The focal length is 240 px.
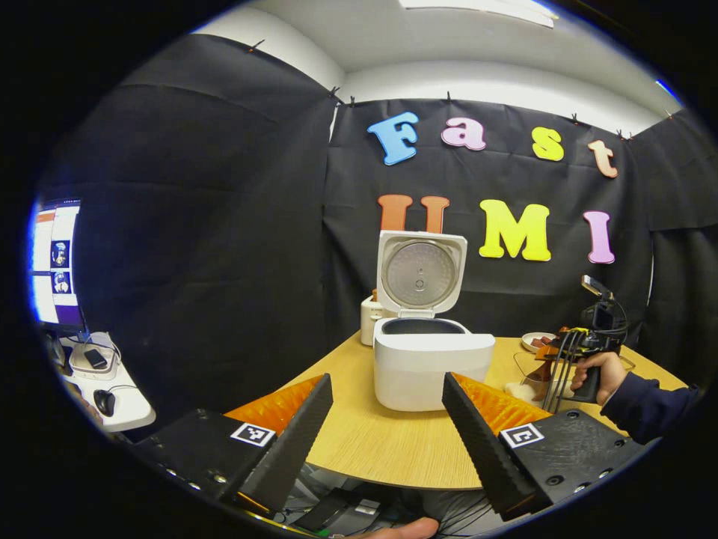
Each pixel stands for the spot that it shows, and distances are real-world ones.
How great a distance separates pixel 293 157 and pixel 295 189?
0.540 feet

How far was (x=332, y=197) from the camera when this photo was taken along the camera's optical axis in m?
1.06

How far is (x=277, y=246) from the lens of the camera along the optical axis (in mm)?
887

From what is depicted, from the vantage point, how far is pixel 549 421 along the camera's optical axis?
0.05m

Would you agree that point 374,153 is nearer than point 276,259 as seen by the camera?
No

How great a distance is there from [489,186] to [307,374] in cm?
108.5

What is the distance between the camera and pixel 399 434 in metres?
0.31

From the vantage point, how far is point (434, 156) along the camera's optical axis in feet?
3.17

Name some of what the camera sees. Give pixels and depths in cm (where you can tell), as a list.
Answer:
- white rice cooker (433,367): 33.9 cm
- wooden table (383,448): 27.1 cm
- small side table (129,406)

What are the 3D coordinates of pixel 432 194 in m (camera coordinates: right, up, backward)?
(0.315, 0.381, -0.972)

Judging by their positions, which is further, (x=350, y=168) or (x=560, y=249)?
(x=350, y=168)

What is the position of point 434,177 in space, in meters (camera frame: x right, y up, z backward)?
(0.325, 0.480, -0.970)

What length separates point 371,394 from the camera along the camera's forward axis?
0.45 meters

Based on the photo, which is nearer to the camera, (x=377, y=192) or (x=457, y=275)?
(x=457, y=275)

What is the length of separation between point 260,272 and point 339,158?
0.72 m

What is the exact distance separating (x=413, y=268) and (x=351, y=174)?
70.0 cm

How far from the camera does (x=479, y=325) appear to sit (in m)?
0.89

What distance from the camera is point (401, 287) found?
2.049 feet
